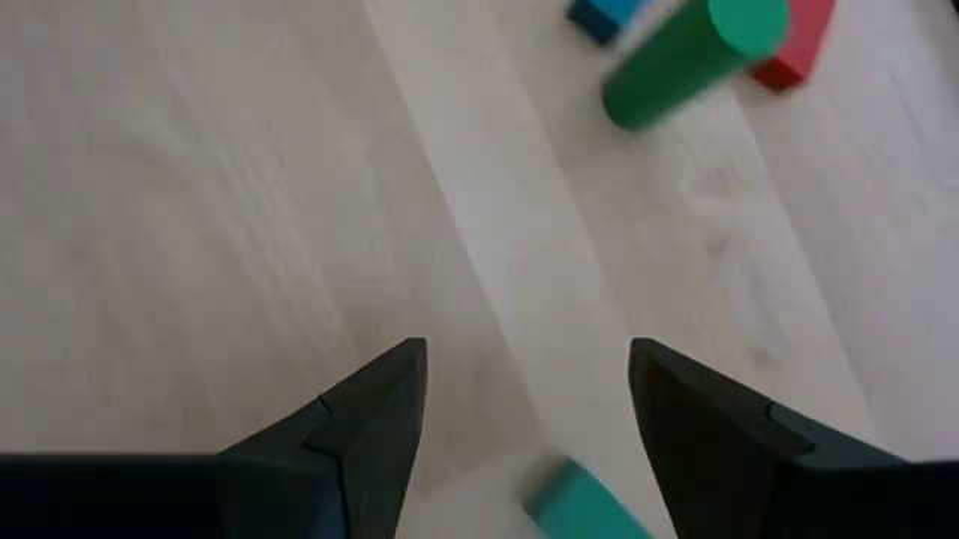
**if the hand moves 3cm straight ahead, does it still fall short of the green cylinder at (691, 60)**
Yes

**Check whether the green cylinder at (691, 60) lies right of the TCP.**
Yes

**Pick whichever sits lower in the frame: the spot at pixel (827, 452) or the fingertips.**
The spot at pixel (827, 452)

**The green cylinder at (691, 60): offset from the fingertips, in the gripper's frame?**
Right 5.3cm, then up 6.4cm, then forward 6.8cm

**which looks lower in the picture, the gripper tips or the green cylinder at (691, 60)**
The gripper tips

